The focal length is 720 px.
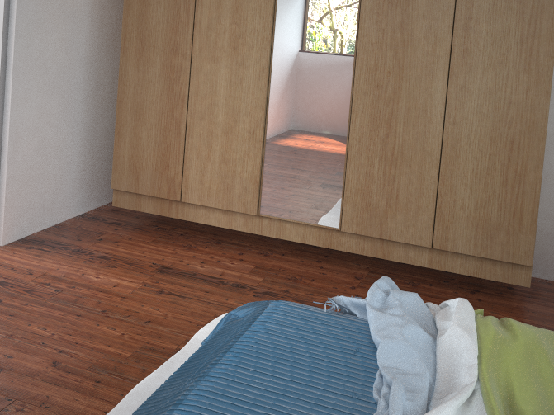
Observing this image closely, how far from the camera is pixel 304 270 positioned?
3.80 meters

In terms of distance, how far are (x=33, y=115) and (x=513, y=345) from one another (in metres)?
2.58

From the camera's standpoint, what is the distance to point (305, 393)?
1982 mm

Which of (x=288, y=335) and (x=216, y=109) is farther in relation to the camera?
(x=216, y=109)

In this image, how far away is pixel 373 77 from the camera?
3487 millimetres

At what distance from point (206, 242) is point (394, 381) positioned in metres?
2.27

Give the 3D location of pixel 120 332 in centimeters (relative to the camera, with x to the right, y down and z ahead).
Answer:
(-60, 48, 289)

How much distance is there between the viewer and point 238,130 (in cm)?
376

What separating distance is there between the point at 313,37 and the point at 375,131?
1.82 feet

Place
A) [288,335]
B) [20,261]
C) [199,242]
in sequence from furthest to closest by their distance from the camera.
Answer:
[199,242], [20,261], [288,335]

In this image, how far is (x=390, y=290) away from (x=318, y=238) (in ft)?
4.38

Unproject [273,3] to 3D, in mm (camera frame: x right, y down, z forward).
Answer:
(-10, -1024, 3556)

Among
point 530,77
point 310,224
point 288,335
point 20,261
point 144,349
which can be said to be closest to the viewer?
point 288,335

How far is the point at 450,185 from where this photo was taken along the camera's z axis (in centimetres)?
350

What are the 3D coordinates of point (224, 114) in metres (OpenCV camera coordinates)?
(-0.28, -0.48, 3.77)

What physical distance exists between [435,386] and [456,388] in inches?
2.4

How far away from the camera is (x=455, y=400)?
1.83 metres

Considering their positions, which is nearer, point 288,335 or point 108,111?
point 288,335

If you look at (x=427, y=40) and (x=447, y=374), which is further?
(x=427, y=40)

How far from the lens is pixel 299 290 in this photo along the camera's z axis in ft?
11.5

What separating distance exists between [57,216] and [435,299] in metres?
2.07

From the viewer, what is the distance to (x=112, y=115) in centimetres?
446

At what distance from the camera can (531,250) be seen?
345 cm
